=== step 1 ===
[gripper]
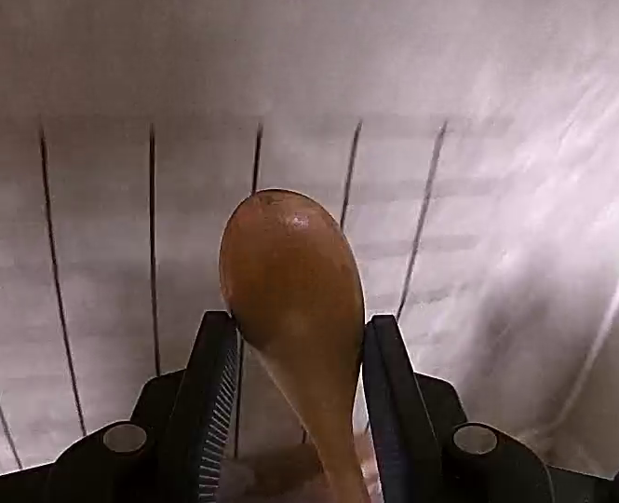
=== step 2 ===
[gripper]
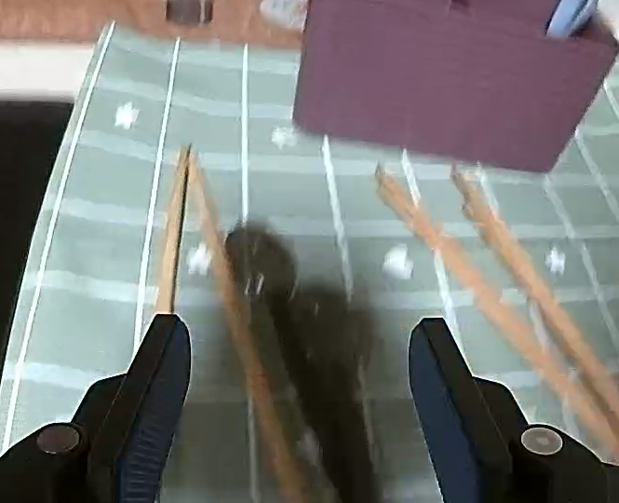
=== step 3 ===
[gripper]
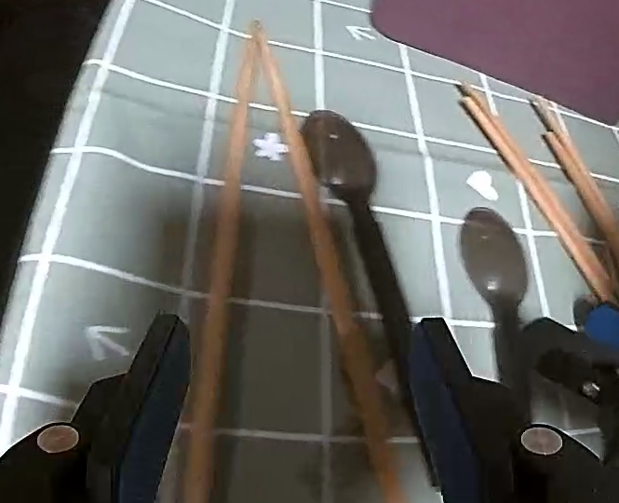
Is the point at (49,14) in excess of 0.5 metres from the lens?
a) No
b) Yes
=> a
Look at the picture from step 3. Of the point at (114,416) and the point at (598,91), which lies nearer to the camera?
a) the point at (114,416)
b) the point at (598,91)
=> a
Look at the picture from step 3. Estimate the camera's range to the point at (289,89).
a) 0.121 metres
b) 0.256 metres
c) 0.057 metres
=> b
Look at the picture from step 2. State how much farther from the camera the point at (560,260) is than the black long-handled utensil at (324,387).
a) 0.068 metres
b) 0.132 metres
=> a
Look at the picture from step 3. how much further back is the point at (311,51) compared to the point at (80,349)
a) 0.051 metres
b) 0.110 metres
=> b
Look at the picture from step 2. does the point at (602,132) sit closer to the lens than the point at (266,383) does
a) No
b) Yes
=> a
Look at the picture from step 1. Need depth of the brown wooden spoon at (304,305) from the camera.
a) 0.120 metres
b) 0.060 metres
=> a
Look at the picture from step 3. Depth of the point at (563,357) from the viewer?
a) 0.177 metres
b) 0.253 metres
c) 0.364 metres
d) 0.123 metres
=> a
